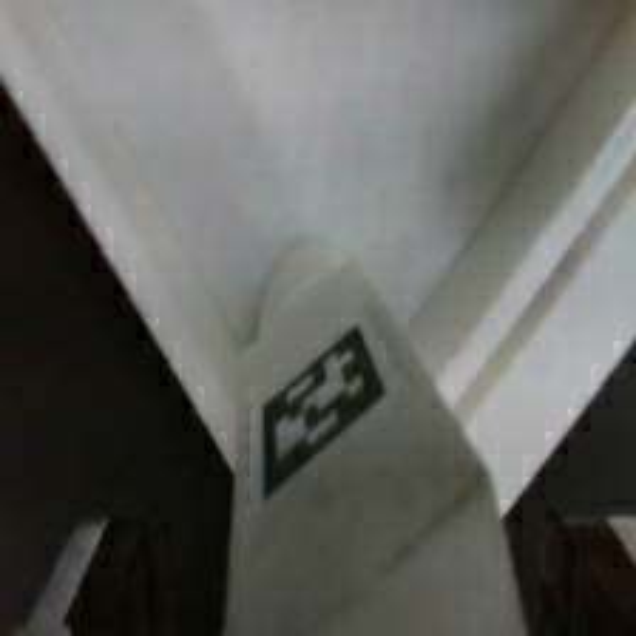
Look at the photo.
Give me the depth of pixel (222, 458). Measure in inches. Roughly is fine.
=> 6 inches
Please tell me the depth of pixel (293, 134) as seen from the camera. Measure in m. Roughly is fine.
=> 0.13 meters
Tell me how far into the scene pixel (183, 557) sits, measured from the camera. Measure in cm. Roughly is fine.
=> 15 centimeters
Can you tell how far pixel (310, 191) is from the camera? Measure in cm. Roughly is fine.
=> 13 centimeters
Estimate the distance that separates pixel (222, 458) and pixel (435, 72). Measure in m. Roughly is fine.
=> 0.09 meters
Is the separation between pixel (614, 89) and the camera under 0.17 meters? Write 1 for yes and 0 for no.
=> 1
